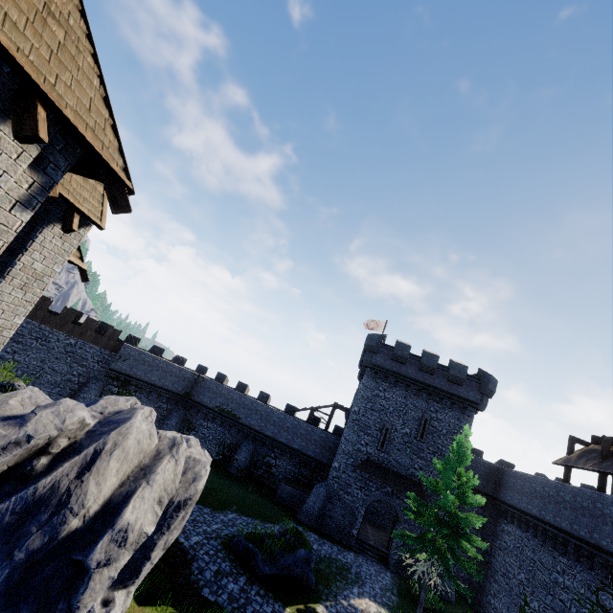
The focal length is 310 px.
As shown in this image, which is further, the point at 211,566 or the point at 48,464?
the point at 211,566

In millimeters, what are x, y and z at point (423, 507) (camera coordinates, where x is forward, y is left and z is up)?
(18078, -6921, -11836)

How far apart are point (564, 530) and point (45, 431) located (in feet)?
84.7

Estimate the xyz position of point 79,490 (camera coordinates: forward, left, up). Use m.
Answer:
(5.01, 3.70, -3.01)

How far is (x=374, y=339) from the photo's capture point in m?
29.1

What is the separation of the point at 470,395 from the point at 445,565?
14.5 metres

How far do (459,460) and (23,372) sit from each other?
112 ft

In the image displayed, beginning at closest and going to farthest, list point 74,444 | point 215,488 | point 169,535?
point 74,444
point 169,535
point 215,488

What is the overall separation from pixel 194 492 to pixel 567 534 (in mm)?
22775

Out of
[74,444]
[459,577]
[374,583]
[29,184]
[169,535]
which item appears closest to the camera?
[29,184]

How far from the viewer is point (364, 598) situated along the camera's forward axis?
1694 cm

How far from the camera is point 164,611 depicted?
10.2 metres

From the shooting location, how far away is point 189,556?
13086mm

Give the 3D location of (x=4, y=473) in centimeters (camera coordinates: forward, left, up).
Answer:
(479, 472, -261)

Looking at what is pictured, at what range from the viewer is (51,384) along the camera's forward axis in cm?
2698

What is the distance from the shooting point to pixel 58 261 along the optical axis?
7805 millimetres

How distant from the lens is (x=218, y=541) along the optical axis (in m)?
15.3

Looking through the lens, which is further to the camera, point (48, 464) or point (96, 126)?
point (48, 464)

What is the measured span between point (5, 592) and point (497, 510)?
32.5 m

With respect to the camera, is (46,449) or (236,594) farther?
(236,594)

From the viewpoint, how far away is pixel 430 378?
90.6 ft

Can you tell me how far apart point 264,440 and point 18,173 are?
30.7 m

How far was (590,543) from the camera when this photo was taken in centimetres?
1612
